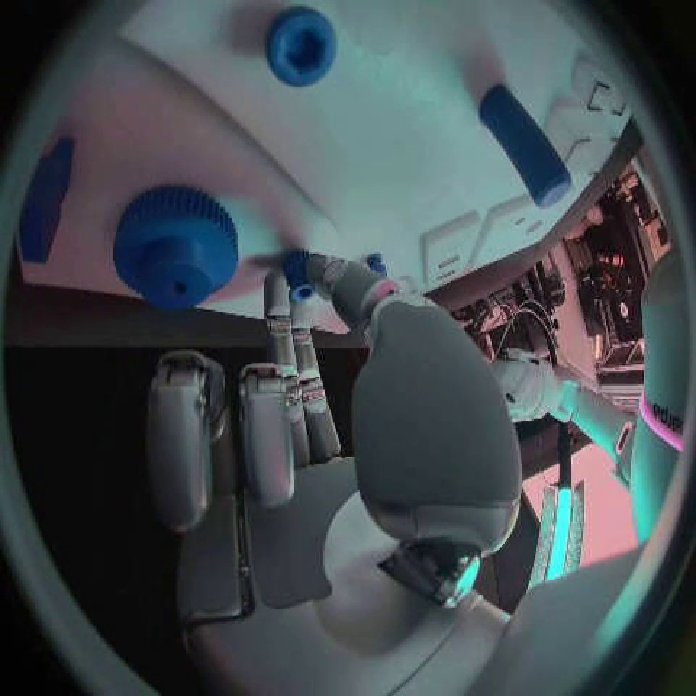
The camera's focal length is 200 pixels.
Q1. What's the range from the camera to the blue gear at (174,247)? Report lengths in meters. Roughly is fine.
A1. 0.06

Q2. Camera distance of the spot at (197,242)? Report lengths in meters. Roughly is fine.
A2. 0.06

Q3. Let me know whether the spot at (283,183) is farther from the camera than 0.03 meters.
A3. yes

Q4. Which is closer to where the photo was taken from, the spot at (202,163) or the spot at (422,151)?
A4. spot at (202,163)

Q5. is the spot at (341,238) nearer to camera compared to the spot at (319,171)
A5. no

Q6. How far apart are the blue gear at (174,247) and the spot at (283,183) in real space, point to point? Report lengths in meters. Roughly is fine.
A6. 0.05

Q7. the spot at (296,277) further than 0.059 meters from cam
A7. yes

